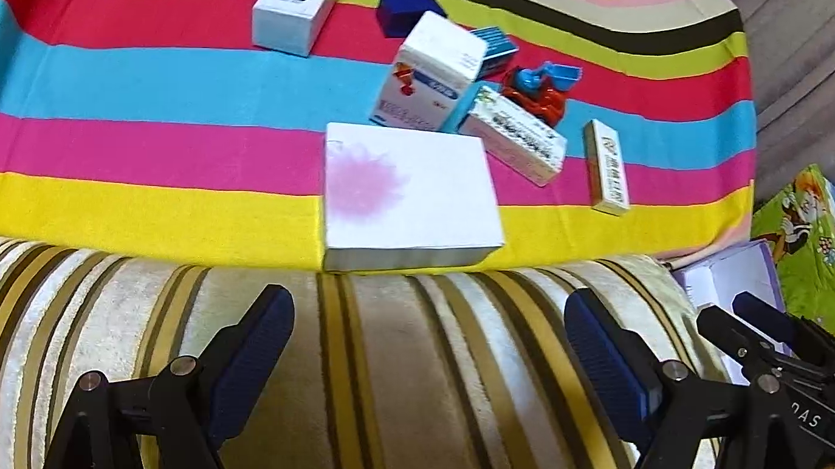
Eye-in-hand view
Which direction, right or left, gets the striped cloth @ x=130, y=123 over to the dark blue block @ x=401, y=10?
right

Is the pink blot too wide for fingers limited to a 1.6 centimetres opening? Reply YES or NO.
YES

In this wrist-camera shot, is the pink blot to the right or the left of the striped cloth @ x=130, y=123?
right

